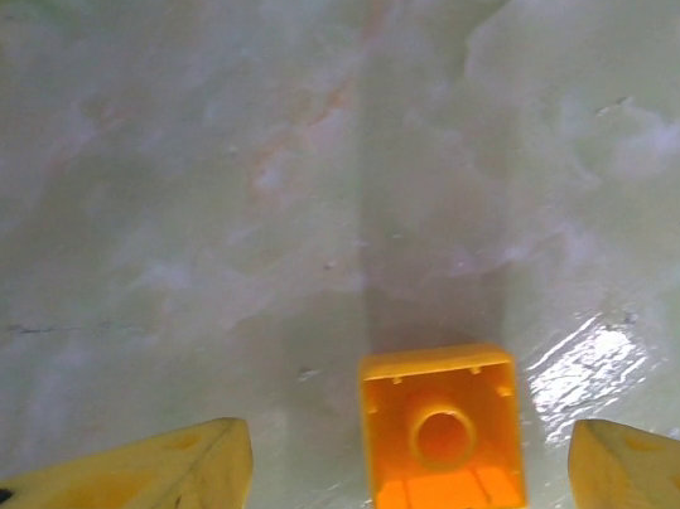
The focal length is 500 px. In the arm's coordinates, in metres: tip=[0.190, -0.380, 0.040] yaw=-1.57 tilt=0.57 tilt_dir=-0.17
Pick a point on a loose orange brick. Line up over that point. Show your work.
Loose orange brick: at (440, 435)
Going straight down, the gripper lands at: (405, 403)
Gap right in the image ≈ 0.007 m
Gap up in the image ≈ -0.007 m
Image right, in the arm's axes = (cos(yaw), sin(yaw)) = (cos(-1.57), sin(-1.57)) = (0.001, -1.000)
Image up, in the arm's axes = (-sin(yaw), cos(yaw)) = (1.000, 0.001)
Move = gap right · image right + gap up · image up = 0.007 · (0.001, -1.000) + (-0.007) · (1.000, 0.001) = (-0.007, -0.007) m
Goal = tip + move = (0.190, -0.380) + (-0.007, -0.007) = (0.183, -0.387) m
Distance to move = √((-0.007)² + (-0.007)²) = 0.010 m
Already lined up (within 0.02 m)? 0.010 < 0.02, so yes
